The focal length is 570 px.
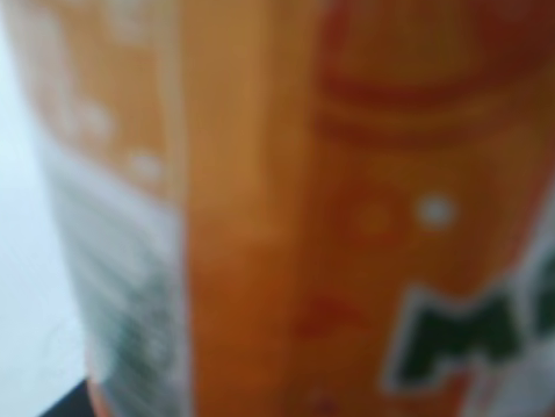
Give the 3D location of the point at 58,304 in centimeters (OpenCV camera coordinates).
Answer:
(-7.5, 3.3, 19.9)

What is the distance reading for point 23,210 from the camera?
237 millimetres

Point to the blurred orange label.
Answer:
(374, 236)

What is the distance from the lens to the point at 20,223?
0.231m

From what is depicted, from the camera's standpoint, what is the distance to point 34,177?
255 mm

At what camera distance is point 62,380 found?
0.176 metres

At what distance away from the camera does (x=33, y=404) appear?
17.0cm

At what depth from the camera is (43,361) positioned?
0.595 feet

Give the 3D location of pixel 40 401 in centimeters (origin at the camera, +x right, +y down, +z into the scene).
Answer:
(-7.0, 5.6, 17.1)

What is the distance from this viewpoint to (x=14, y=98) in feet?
1.018

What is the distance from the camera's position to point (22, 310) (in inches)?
7.76
